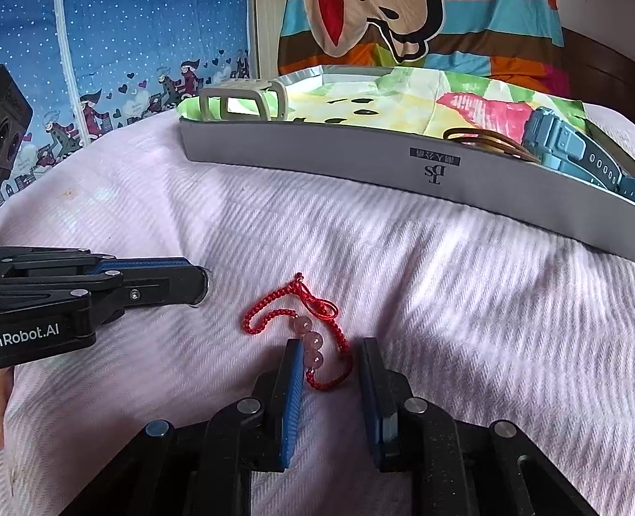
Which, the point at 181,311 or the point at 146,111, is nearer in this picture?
the point at 181,311

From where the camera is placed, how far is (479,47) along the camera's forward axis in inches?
35.52

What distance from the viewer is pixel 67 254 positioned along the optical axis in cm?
11.8

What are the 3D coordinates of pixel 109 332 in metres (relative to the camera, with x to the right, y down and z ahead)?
(-0.088, 0.030, 0.102)

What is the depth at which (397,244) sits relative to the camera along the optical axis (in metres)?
0.121

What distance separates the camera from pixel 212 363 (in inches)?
4.15

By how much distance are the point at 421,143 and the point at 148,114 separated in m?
0.934

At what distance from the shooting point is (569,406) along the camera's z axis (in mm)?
60

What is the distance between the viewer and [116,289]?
9.9 centimetres

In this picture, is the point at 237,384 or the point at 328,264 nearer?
the point at 237,384

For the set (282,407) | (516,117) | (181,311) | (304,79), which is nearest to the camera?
(282,407)

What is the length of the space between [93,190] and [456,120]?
0.312 meters

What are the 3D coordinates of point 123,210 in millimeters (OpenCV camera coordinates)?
(-117, -30, 153)

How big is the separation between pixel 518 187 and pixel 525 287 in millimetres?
47

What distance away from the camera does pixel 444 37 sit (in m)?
0.972

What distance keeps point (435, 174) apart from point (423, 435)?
0.374 feet

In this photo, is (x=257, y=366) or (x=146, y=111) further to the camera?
(x=146, y=111)

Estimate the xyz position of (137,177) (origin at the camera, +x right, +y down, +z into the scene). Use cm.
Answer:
(-12.3, -5.6, 17.6)

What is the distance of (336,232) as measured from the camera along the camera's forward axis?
5.26 inches

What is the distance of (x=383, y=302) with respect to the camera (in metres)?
0.108

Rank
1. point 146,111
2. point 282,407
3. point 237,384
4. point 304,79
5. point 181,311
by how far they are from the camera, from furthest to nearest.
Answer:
point 146,111 > point 304,79 > point 181,311 > point 237,384 > point 282,407

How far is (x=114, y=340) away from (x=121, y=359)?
0.033 ft

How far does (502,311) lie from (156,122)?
0.993 ft
